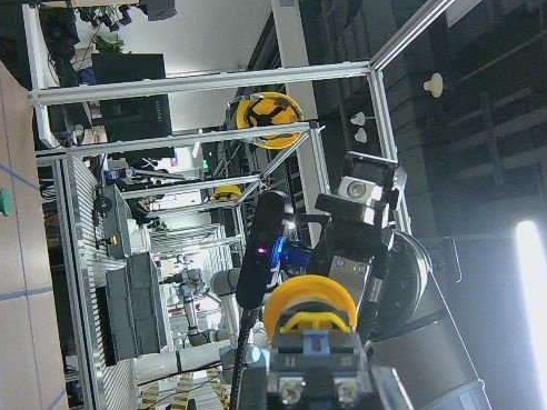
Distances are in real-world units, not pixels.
(1) how far away is pixel 18,342 from pixel 301,300
Solution: 87.0 cm
(2) Checking: how far is pixel 103,259 from my camera right now?
Solution: 211.7 cm
(3) Depth to pixel 146,299, please.
Solution: 196.2 cm
(4) Ranking pixel 156,286 and pixel 465,379 by distance from the camera, which comes out farther?
Solution: pixel 156,286
(5) For this image, determine the depth of pixel 18,342.
Solution: 90.1 cm
